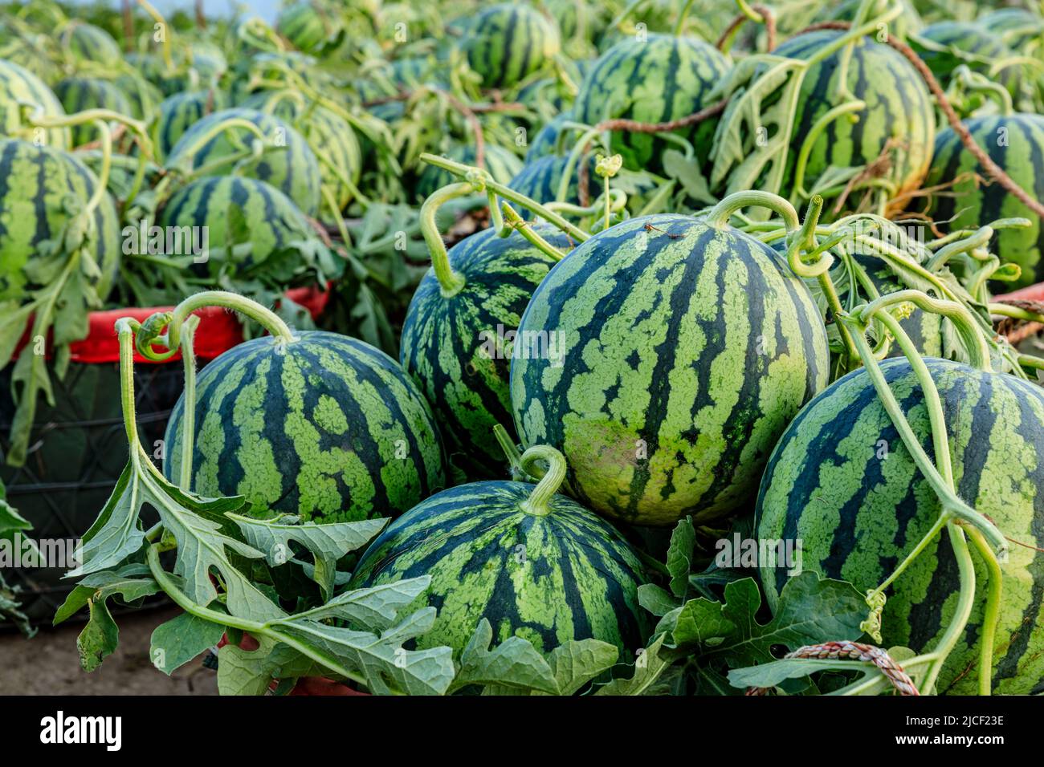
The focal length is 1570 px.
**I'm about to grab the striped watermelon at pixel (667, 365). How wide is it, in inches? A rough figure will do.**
About 9 in.

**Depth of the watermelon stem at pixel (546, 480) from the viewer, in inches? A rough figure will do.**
About 47 in.

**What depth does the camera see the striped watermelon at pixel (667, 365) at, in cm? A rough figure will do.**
About 115 cm.

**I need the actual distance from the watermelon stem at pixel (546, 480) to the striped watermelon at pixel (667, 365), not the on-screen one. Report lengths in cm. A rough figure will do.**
About 13 cm.

